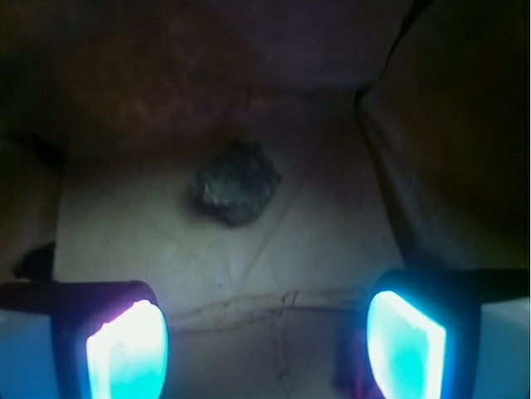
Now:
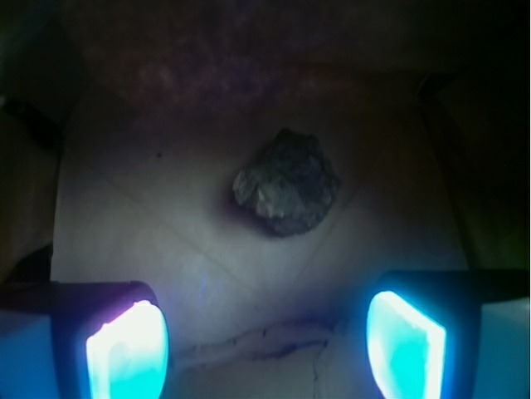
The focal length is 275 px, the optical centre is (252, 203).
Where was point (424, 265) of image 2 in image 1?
[366, 243]
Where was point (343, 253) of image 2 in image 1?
[293, 237]
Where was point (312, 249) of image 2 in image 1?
[266, 235]
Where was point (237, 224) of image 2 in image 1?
[201, 218]
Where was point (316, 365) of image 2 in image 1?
[274, 332]
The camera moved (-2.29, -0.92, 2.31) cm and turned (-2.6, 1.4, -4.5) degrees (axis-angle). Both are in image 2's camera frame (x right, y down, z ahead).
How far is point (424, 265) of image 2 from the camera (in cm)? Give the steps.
Same point in image 1: (366, 243)
Lens distortion: too large to triangulate
Depth by eye: about 11.6 cm
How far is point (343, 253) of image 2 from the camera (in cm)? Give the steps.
Same point in image 1: (293, 237)
Lens distortion: small
With the camera's turn undone = (293, 237) rotated by (2.6, -1.4, 4.5) degrees = (284, 227)
Parallax in x = 284 - 343 = -59 px
Pixels from centre = 284 - 252 = 32 px
Depth = (focal length * move right - pixels from centre * move ahead) / parallax = (275 * (-2.29) - 32 * 2.31) / (-59) = (-629.75 - 73.92) / (-59) = -703.67 / (-59) = 11.9 cm
